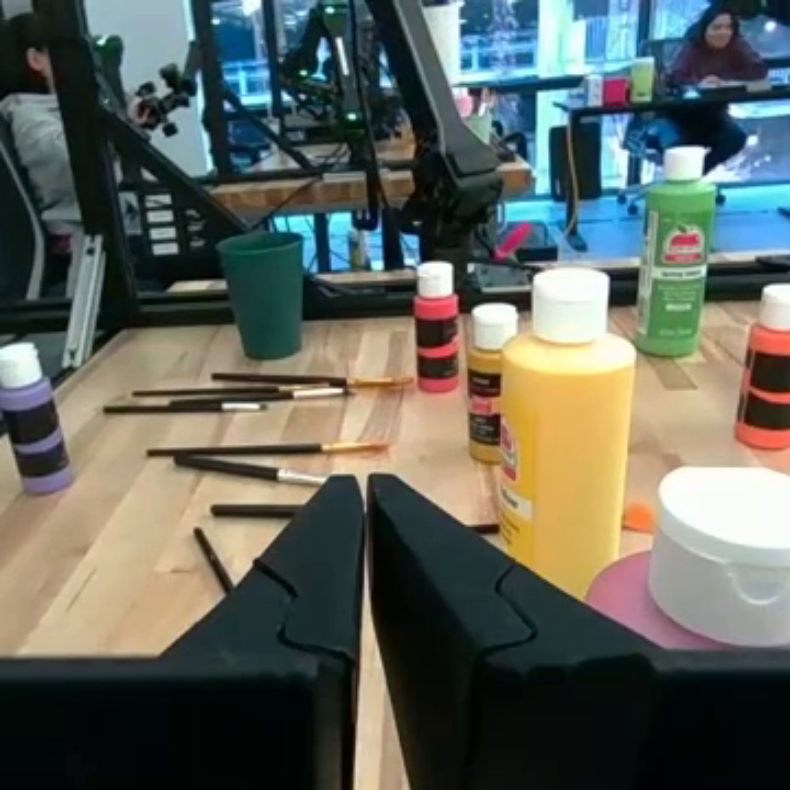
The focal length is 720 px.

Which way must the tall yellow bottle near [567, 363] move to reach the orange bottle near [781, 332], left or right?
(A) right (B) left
(A)
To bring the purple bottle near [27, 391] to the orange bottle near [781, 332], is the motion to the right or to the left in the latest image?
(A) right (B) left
(A)
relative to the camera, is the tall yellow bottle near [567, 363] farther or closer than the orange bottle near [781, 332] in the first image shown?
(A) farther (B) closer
(B)
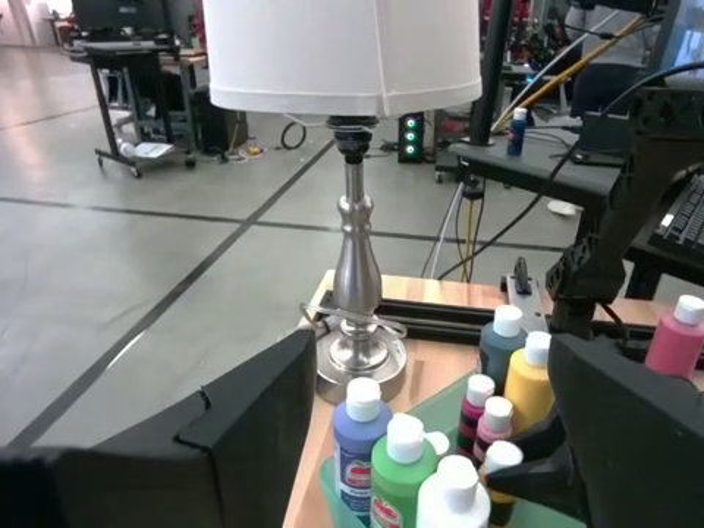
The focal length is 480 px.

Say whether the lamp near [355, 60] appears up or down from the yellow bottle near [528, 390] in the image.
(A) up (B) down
(A)
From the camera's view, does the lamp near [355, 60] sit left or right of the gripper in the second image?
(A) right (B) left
(B)
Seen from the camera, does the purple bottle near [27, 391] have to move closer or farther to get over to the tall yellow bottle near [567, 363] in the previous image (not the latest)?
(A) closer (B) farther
(A)
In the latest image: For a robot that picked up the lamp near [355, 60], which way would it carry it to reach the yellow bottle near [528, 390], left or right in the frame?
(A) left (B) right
(B)
